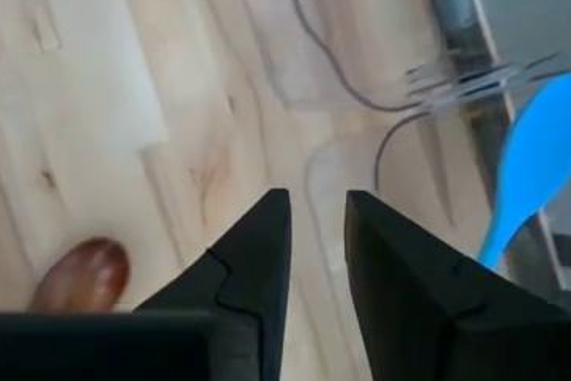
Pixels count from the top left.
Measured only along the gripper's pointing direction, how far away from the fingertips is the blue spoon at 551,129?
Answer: About 18.4 centimeters.
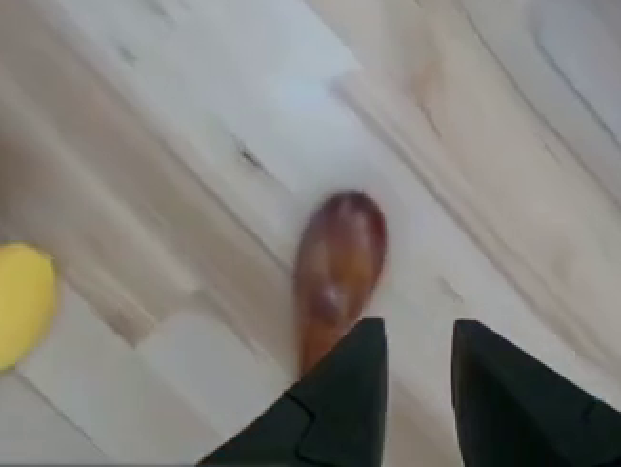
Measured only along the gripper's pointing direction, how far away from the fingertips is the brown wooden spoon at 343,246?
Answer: About 17.1 centimeters.
